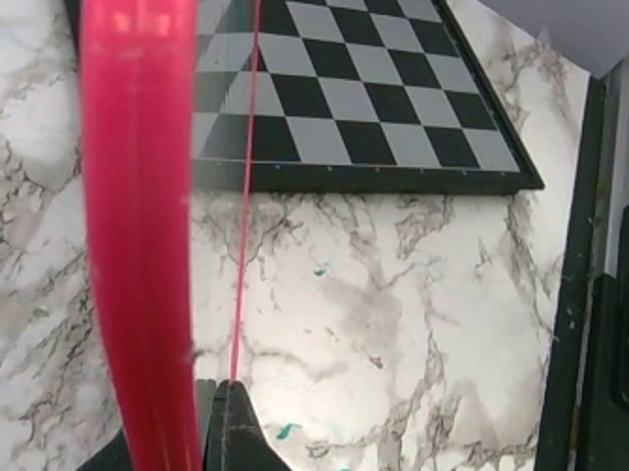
<question>From where this photo was taken, how far away is pixel (444, 227)?</question>
<answer>502mm.</answer>
<question>Is pixel (147, 379) more distant from the camera than 100mm?</question>
<answer>No.</answer>
<question>i need the depth for pixel (96, 83)</question>
<answer>52mm.</answer>
